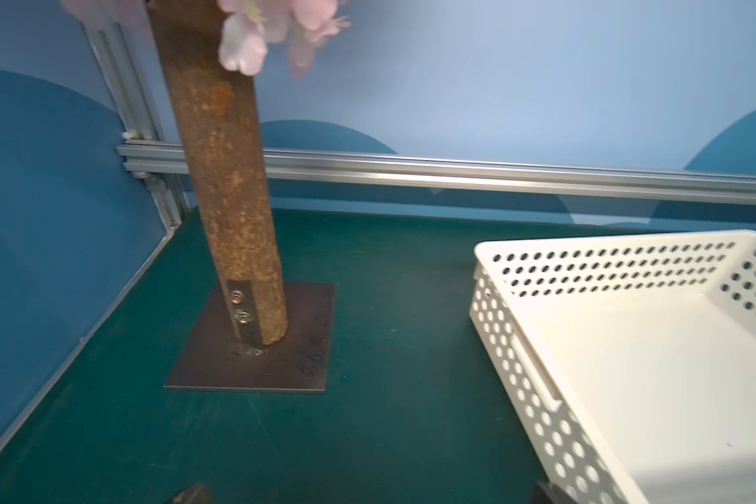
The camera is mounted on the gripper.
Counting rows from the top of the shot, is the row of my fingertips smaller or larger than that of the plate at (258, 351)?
larger
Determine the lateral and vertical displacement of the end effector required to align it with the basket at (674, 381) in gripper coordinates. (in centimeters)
28.3 cm to the right, 11.3 cm down
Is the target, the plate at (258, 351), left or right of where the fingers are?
left
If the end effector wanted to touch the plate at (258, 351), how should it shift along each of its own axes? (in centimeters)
10.6 cm to the left, 9.1 cm down, 19.3 cm forward
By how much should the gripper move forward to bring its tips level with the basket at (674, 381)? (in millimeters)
about 182 mm
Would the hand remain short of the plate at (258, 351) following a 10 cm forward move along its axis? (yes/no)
yes
